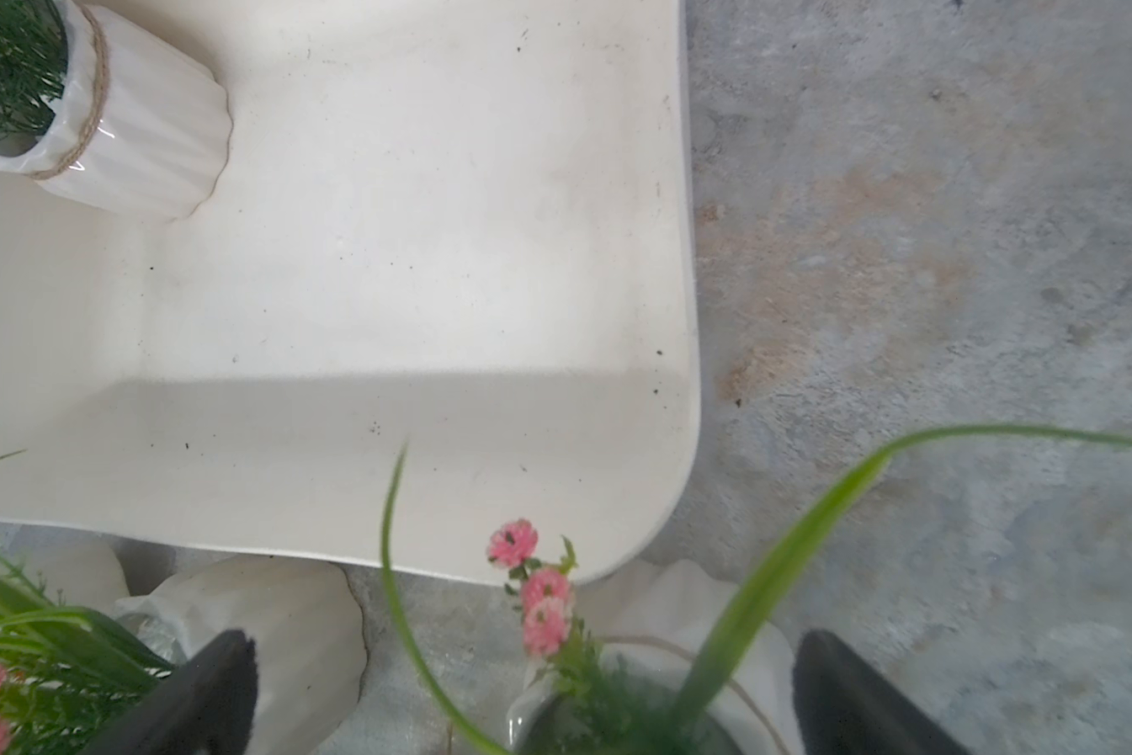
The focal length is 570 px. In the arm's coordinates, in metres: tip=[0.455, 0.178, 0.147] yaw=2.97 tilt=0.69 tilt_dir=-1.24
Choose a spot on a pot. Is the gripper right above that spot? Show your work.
Pot: pixel (133, 147)
Where the gripper would land: (555, 643)
Offset right in the image ~ -0.243 m
Offset up in the image ~ 0.158 m
Image right, in the arm's axes = (cos(yaw), sin(yaw)) = (cos(2.97), sin(2.97)) = (-0.985, 0.171)
Image up, in the arm's axes = (-sin(yaw), cos(yaw)) = (-0.171, -0.985)
Move = offset right * image right + offset up * image up = -0.243 * (-0.985, 0.171) + 0.158 * (-0.171, -0.985) = (0.212, -0.197) m
Goal = tip + move = (0.455, 0.178) + (0.212, -0.197) = (0.667, -0.019) m
Distance to move = sqrt(0.212**2 + (-0.197)**2) = 0.289 m
Lined up (within 0.02 m)? 0.289 >= 0.02, so no
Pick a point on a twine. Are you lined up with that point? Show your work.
Twine: pixel (99, 39)
Where the gripper would land: (555, 643)
Offset right in the image ~ -0.234 m
Offset up in the image ~ 0.195 m
Image right, in the arm's axes = (cos(yaw), sin(yaw)) = (cos(2.97), sin(2.97)) = (-0.985, 0.171)
Image up, in the arm's axes = (-sin(yaw), cos(yaw)) = (-0.171, -0.985)
Move = offset right * image right + offset up * image up = -0.234 * (-0.985, 0.171) + 0.195 * (-0.171, -0.985) = (0.197, -0.232) m
Goal = tip + move = (0.455, 0.178) + (0.197, -0.232) = (0.652, -0.054) m
Distance to move = sqrt(0.197**2 + (-0.232)**2) = 0.304 m
Lined up (within 0.02 m)? 0.304 >= 0.02, so no
